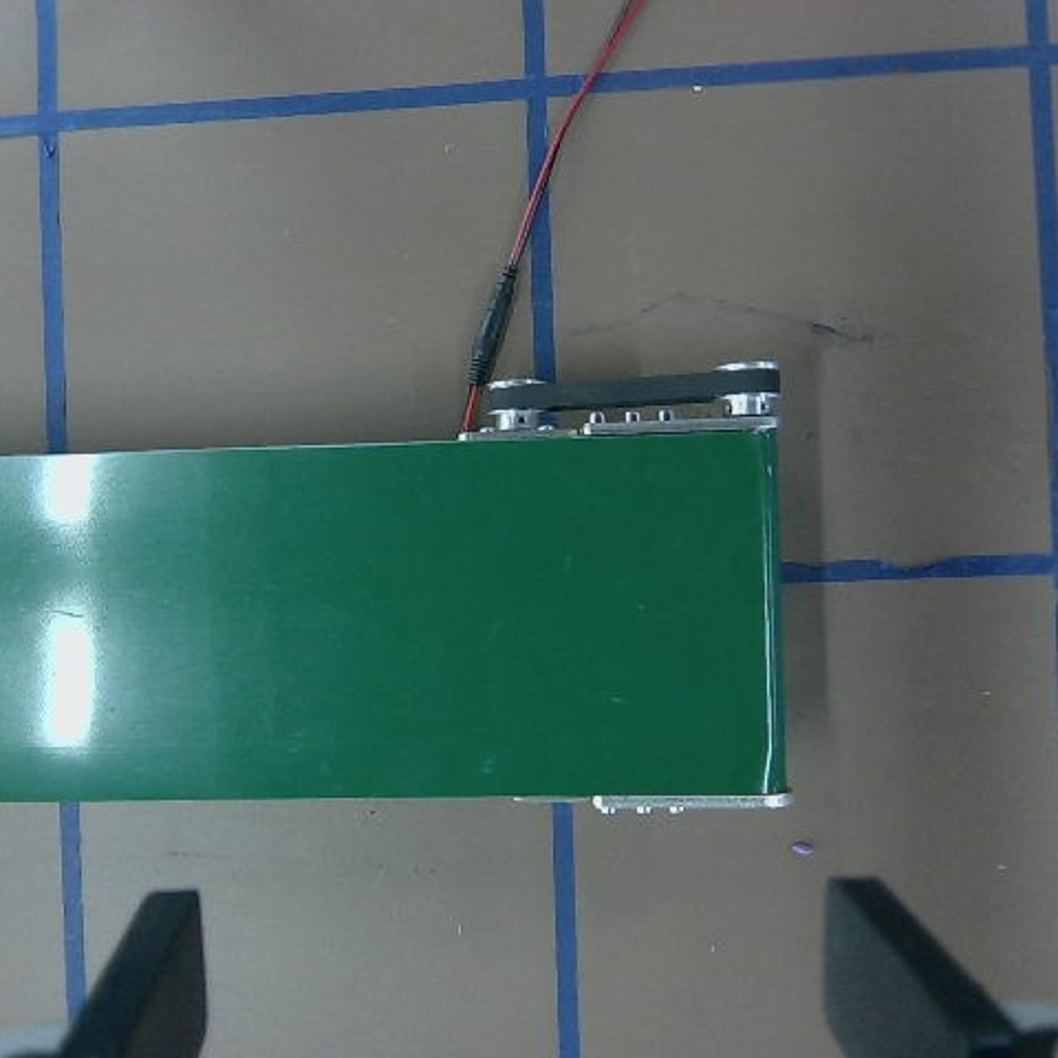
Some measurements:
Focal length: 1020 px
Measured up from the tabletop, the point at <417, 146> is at 0 millimeters.
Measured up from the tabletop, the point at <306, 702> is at 68 millimeters.
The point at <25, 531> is 68 millimeters above the tabletop.
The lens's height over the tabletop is 494 millimeters.
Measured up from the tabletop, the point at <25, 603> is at 68 millimeters.
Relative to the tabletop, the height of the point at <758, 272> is 0 millimeters.
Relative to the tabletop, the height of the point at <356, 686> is 68 millimeters.
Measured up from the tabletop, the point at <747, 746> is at 69 millimeters.
